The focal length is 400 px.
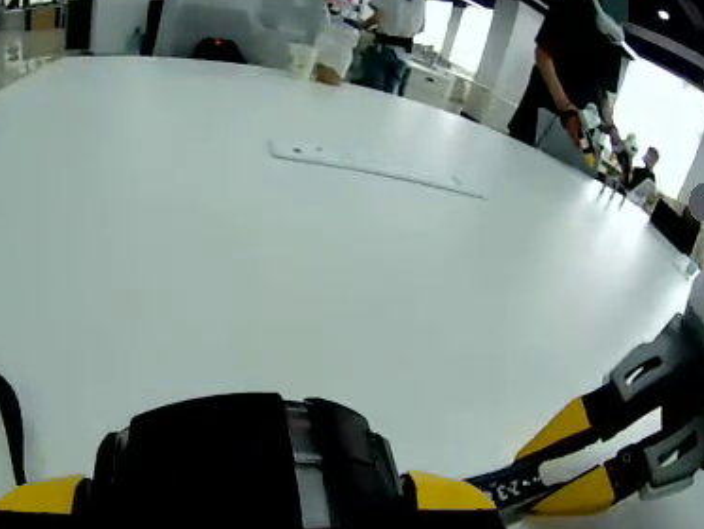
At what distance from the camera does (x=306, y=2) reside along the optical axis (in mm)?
906

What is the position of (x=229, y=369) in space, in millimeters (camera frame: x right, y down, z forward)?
(-60, 52, 187)

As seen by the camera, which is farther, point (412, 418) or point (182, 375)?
point (412, 418)

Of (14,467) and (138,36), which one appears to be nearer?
(14,467)

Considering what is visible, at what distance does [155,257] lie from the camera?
0.765ft

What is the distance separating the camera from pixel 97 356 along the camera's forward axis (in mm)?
162

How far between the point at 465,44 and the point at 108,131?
6707 mm

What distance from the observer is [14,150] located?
0.291 m

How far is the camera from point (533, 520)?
0.170m

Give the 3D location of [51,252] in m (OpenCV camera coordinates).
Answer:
(-0.190, -0.012, 0.203)

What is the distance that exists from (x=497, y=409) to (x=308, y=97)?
0.665 meters

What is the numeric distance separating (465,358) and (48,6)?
5909mm

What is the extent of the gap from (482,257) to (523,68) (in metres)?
6.286

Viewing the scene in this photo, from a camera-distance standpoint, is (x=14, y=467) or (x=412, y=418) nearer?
(x=14, y=467)

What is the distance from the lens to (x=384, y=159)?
1.726 ft

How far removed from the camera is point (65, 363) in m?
0.151

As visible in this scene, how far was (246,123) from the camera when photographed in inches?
19.39
